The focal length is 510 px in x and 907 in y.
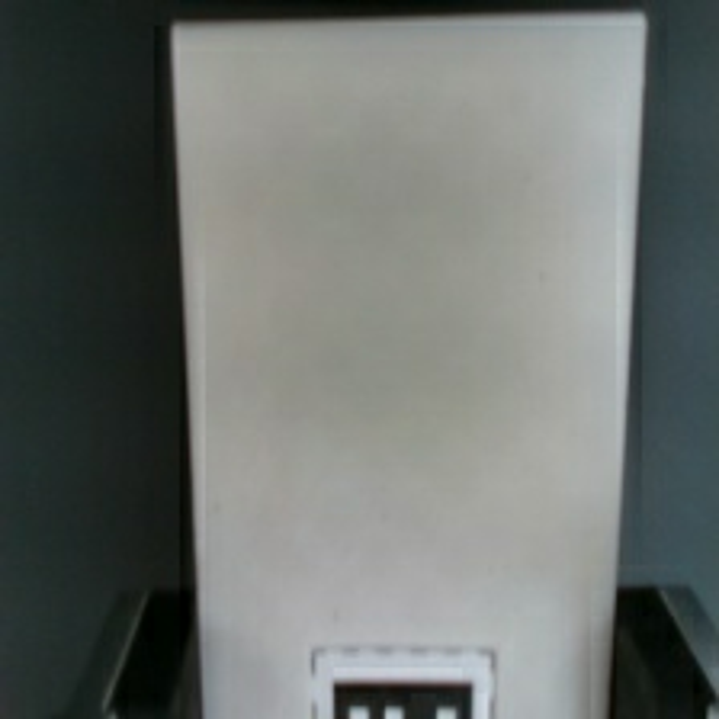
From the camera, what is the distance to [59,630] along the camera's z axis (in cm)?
12.7

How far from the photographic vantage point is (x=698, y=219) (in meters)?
0.114

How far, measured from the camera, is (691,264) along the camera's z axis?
0.376 feet

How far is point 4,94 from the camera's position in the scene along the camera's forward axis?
0.114 metres
